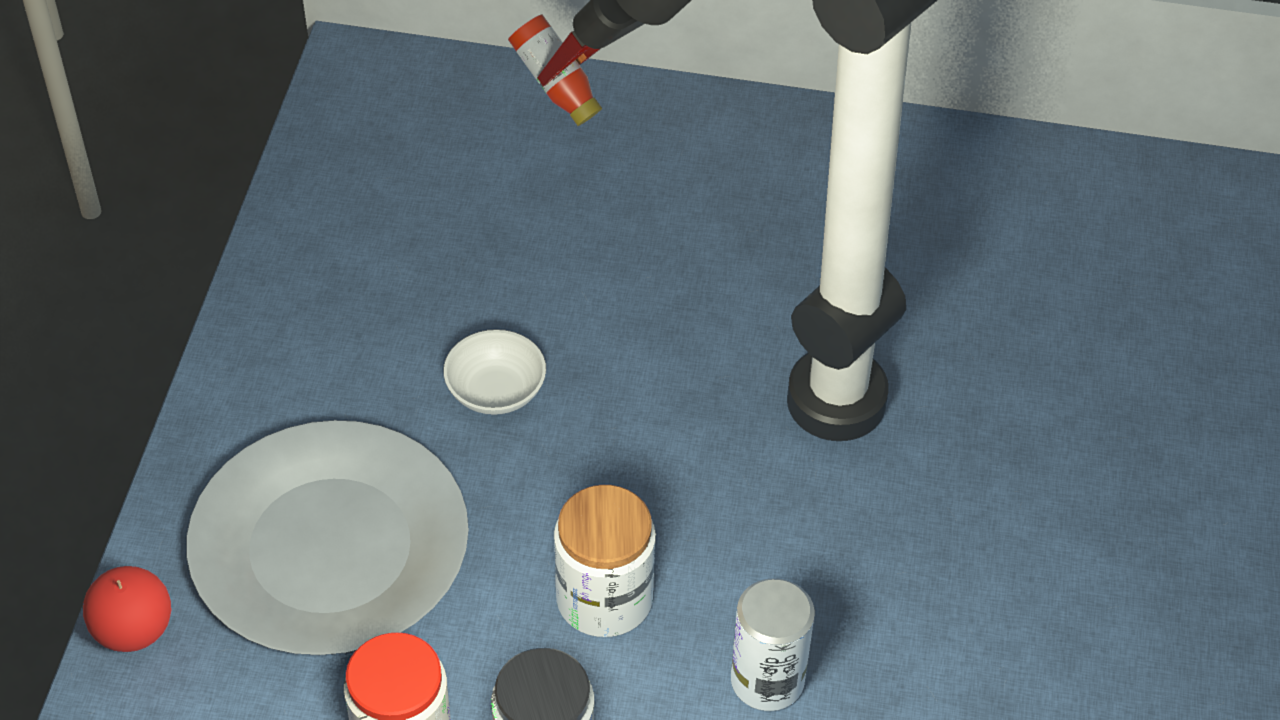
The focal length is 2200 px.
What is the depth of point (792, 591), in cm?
188.6
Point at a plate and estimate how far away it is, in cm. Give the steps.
Pixel: (327, 537)
Endpoints: (197, 588), (457, 485)
Size in pixels = √((457 − 197)² + (588 − 485)²) = 280 px
Actual size ≈ 25.7 cm
Distance from the camera = focal length × actual size / size in pixels = 2200 × 25.7 / 280 = 201.9 cm
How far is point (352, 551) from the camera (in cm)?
204.5
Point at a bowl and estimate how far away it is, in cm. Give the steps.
Pixel: (494, 371)
Endpoints: (444, 372), (544, 372)
Size in pixels = 544 − 444 = 100 px
Actual size ≈ 9.8 cm
Distance from the camera = focal length × actual size / size in pixels = 2200 × 9.8 / 100 = 215.6 cm
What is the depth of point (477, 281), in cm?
225.6
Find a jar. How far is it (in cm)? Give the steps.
Pixel: (396, 680)
Endpoints: (345, 676), (445, 676)
Size in pixels = 445 − 345 = 100 px
Actual size ≈ 8.4 cm
Distance from the camera = focal length × actual size / size in pixels = 2200 × 8.4 / 100 = 184.8 cm
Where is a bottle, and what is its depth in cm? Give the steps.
Pixel: (564, 85)
Endpoints: (524, 25), (590, 117)
Size in pixels = √((590 − 524)² + (117 − 25)²) = 113 px
Actual size ≈ 11.0 cm
Distance from the camera = focal length × actual size / size in pixels = 2200 × 11.0 / 113 = 214.2 cm
